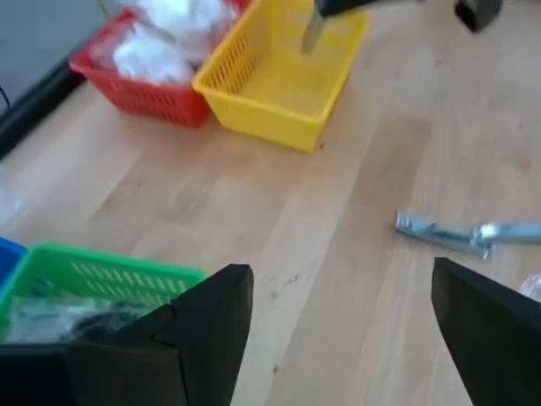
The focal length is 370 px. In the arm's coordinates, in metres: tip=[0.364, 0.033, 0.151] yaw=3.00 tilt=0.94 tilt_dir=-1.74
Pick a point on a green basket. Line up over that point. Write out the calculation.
Green basket: at (80, 287)
Where the gripper would land: (314, 365)
Error right in the image ~ -0.154 m
Error up in the image ~ 0.044 m
Image right, in the arm's axes = (cos(yaw), sin(yaw)) = (cos(3.00), sin(3.00)) = (-0.990, 0.141)
Image up, in the arm's axes = (-sin(yaw), cos(yaw)) = (-0.141, -0.990)
Move = error right * image right + error up * image up = -0.154 * (-0.990, 0.141) + 0.044 * (-0.141, -0.990) = (0.146, -0.065) m
Goal = tip + move = (0.364, 0.033) + (0.146, -0.065) = (0.510, -0.032) m
Distance to move = sqrt(0.146**2 + (-0.065)**2) = 0.160 m
Lined up to begin with (within 0.02 m)? 0.160 >= 0.02, so no
